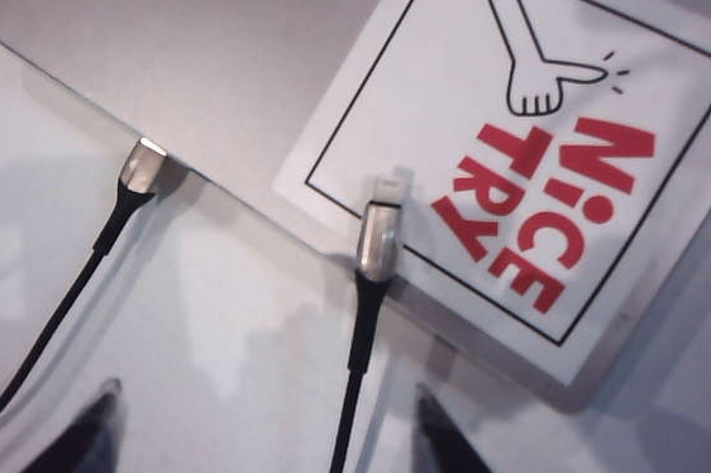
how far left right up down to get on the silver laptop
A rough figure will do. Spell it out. Left: three centimetres and up: four centimetres
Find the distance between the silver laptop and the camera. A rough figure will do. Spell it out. Eighteen centimetres
